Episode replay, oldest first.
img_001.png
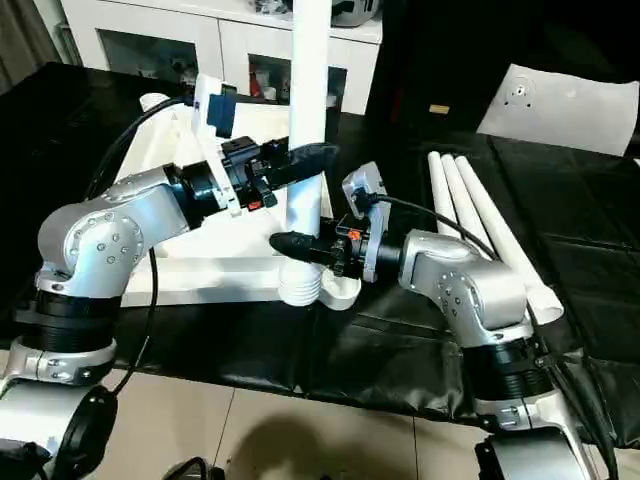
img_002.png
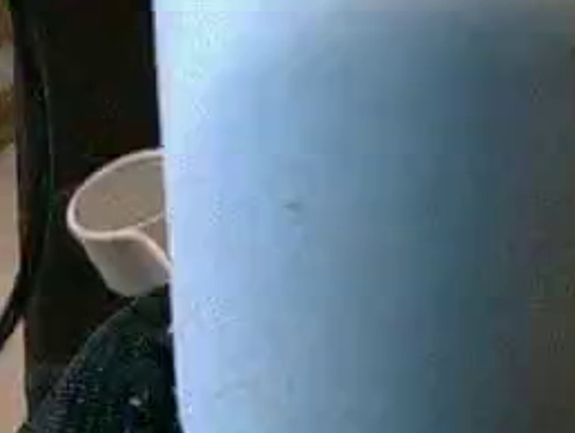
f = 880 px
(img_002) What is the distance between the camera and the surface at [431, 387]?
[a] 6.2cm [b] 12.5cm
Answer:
[a]
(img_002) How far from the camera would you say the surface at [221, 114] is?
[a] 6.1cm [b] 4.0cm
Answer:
[a]
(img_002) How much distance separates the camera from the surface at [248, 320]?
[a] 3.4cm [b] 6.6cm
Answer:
[b]
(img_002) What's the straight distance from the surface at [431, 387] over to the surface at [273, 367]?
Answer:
1.2cm
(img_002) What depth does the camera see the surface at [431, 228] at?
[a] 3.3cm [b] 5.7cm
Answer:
[b]
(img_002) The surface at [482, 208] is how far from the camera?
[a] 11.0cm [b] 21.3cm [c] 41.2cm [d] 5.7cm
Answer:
[d]
